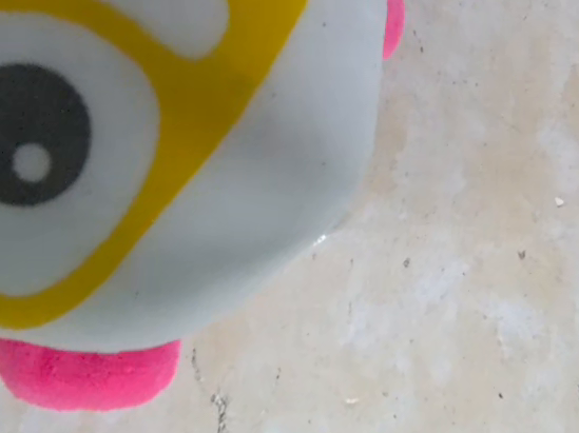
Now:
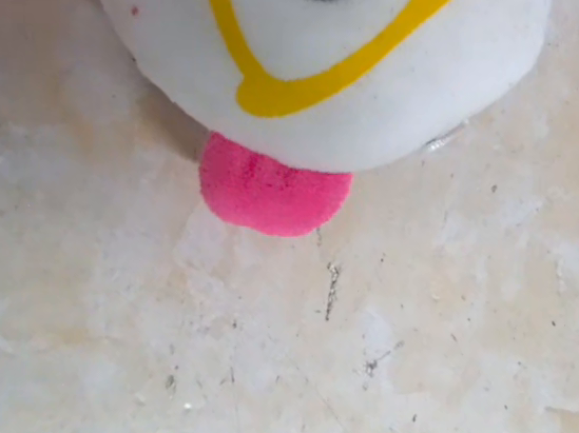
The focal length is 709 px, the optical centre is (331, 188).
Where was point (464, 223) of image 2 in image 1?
[374, 312]
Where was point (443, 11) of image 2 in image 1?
[194, 182]
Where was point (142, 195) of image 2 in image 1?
out of view
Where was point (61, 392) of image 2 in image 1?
out of view
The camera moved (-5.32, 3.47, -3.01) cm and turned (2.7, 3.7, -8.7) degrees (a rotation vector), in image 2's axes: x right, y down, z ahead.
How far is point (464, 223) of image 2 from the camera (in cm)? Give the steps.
Same point in image 1: (374, 312)
Lens distortion: small, but non-square pixels can throw off triangulation
Depth by eye ≈ 24.5 cm
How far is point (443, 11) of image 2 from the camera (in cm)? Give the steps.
Same point in image 1: (194, 182)
Lens distortion: small, but non-square pixels can throw off triangulation
Depth by eye ≈ 14.6 cm
